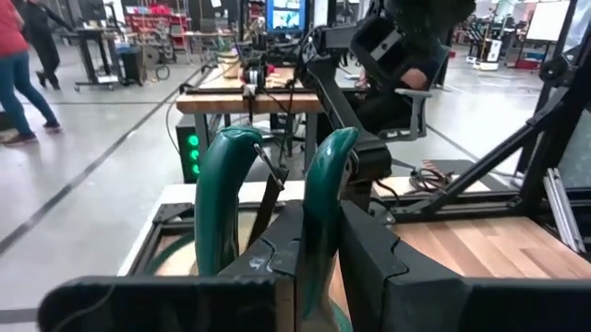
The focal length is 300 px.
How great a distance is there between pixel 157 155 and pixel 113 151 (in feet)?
1.45

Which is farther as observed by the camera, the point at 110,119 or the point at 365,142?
the point at 110,119

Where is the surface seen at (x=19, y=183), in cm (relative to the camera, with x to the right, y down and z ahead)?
(-210.5, 11.8, 224.4)

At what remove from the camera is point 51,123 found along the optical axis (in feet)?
10.45

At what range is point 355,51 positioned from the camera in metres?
0.30

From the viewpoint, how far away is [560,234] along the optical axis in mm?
552

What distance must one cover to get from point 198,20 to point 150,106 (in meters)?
1.66

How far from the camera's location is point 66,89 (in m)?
4.50

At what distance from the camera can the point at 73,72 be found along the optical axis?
191.59 inches

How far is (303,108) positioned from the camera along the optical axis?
1437 mm

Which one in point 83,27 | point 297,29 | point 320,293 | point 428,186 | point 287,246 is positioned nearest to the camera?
point 287,246

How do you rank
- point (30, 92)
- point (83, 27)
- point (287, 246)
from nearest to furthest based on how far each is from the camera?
1. point (287, 246)
2. point (30, 92)
3. point (83, 27)

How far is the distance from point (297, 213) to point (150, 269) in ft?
1.47

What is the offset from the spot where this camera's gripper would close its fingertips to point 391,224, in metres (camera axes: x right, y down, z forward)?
(0.170, 0.088, 0.458)

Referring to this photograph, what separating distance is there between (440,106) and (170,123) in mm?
3649

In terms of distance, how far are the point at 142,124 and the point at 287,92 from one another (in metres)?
2.65

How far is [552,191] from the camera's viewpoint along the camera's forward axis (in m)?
0.57

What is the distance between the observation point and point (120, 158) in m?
2.67

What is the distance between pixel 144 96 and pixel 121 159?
2191 mm

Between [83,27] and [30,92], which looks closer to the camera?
[30,92]

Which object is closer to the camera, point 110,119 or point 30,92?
point 30,92

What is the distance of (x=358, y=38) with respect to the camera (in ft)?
0.96

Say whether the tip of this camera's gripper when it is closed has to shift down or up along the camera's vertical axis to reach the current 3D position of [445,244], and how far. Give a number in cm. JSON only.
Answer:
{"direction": "down", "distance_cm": 11.8}

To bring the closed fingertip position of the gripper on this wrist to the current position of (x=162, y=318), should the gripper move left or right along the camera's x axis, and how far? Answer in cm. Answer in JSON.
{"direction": "left", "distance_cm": 2.7}

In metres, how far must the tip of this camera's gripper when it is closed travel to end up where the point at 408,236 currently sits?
0.49

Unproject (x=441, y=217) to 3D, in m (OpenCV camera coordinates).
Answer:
(0.286, 0.097, 0.591)

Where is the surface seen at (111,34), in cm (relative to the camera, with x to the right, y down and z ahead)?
(-285.4, -205.4, 453.6)
